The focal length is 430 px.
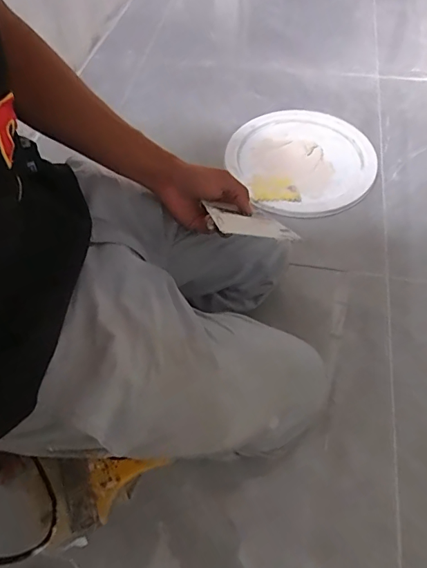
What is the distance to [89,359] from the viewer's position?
0.389 meters

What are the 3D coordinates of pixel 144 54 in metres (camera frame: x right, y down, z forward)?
(-0.192, -0.634, 1.174)

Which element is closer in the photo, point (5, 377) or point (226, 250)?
point (5, 377)

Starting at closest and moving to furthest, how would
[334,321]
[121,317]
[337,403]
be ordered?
[121,317] < [337,403] < [334,321]

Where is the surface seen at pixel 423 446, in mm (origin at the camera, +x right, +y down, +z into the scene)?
(281, 218, 595)

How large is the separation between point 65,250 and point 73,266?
0.059ft

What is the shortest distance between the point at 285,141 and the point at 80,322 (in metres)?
0.684

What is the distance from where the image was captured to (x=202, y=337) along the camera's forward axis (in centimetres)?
44.5

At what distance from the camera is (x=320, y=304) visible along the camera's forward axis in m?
0.719

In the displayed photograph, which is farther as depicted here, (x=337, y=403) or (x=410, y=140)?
(x=410, y=140)

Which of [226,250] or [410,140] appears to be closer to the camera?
[226,250]

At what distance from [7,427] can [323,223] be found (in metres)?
0.621

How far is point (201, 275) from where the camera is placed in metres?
0.575

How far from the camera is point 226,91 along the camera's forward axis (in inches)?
42.89

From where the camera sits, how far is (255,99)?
3.434ft

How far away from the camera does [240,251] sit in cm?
60.3

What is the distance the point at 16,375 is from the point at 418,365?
556 millimetres

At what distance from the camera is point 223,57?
1.168 metres

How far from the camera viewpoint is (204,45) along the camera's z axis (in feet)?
3.910

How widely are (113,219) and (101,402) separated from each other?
20.9cm

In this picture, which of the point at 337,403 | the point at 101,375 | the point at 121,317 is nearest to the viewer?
the point at 101,375

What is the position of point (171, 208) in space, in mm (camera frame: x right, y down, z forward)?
(-53, -95, 535)

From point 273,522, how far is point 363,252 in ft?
1.499
